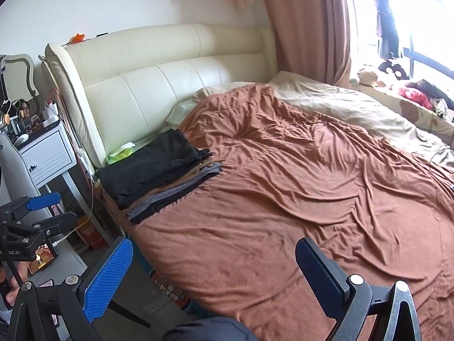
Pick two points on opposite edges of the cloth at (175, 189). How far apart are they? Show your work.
Real size ≈ 33.7 cm
Opposite edges: (127, 215), (220, 166)
Apparent size = √((220 − 127)² + (215 − 166)²) = 105 px
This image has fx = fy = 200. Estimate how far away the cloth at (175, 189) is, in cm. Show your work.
Distance = focal length × real size ÷ apparent size = 200 × 33.7 ÷ 105 = 64.2 cm
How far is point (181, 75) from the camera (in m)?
1.147
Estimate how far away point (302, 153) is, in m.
0.687
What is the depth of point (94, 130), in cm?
84.8
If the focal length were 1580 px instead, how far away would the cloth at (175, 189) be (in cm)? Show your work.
Distance = focal length × real size ÷ apparent size = 1580 × 33.7 ÷ 105 = 507.1 cm
